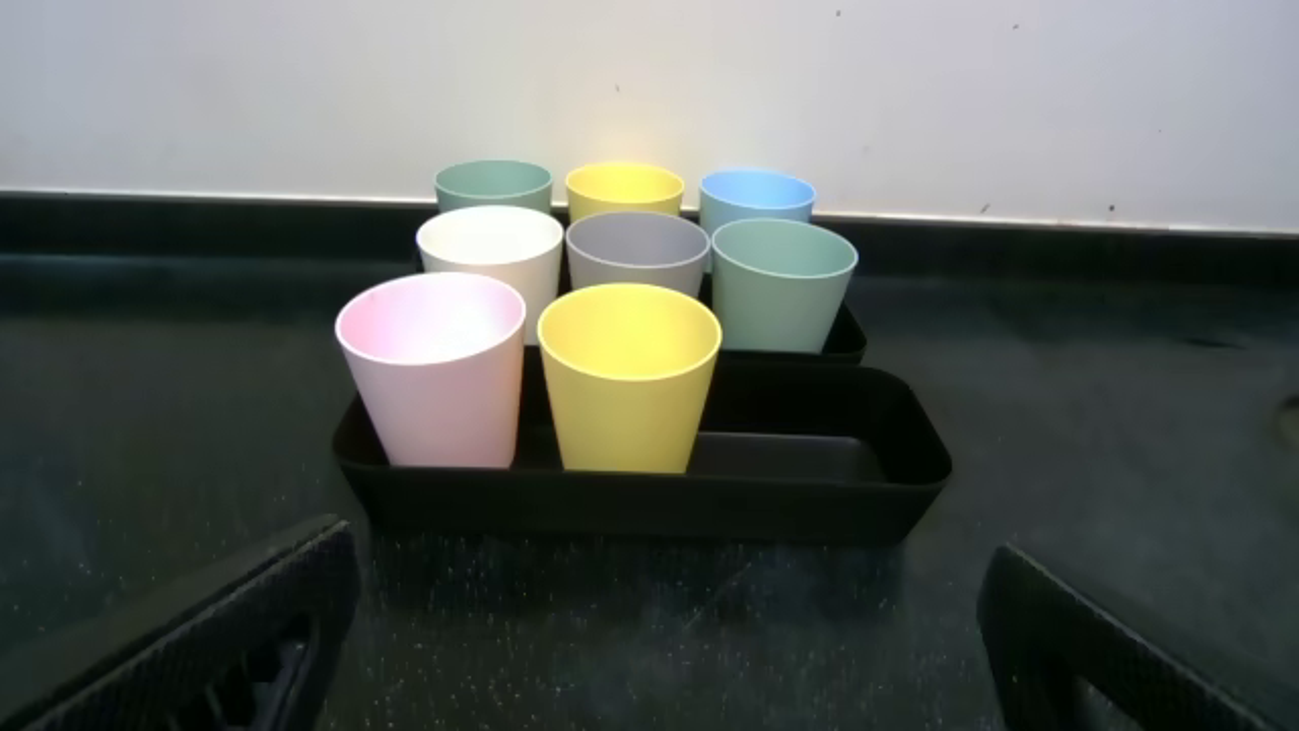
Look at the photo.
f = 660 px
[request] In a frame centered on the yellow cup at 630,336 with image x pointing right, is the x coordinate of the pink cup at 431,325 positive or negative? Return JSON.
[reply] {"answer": "negative"}
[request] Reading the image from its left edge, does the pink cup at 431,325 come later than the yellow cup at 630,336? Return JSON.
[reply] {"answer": "no"}
